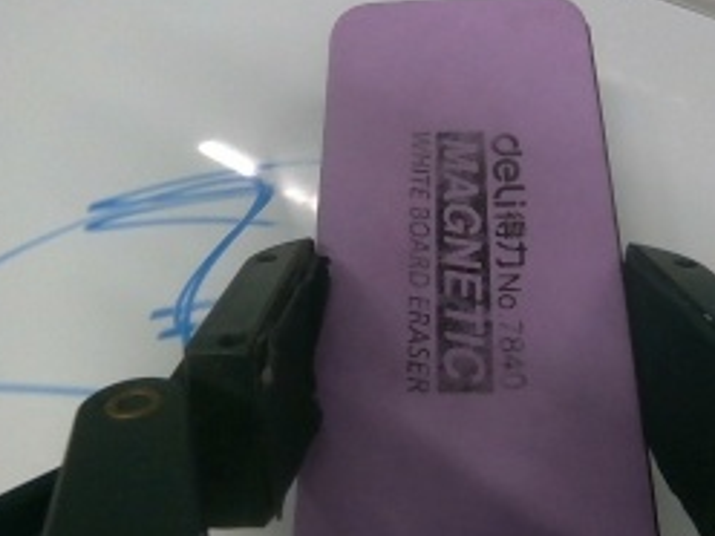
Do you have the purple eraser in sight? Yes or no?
yes
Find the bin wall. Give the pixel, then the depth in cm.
I don't see any bin wall in this image.
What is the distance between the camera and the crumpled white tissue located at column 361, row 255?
I don't see any crumpled white tissue in this image.
